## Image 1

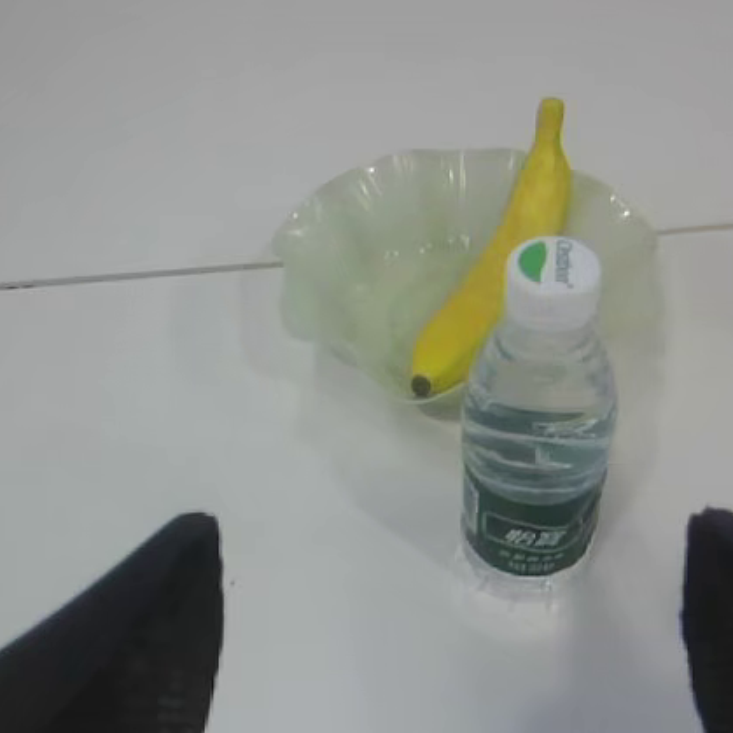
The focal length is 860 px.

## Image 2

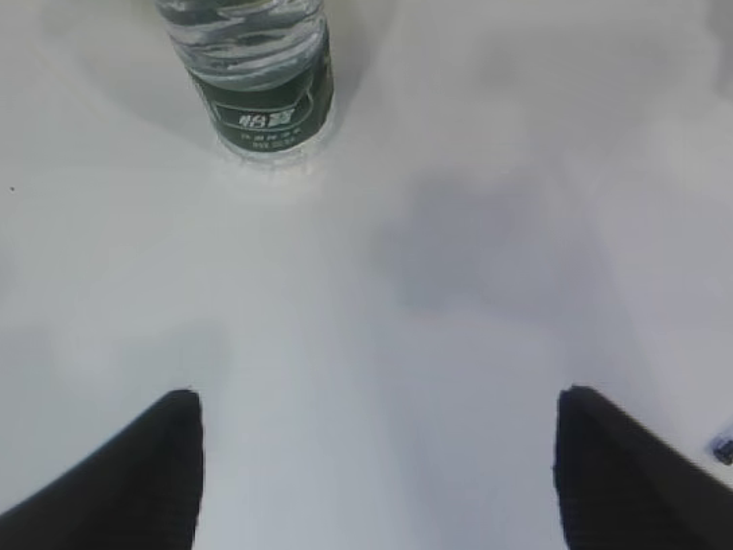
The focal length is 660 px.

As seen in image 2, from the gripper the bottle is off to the left.
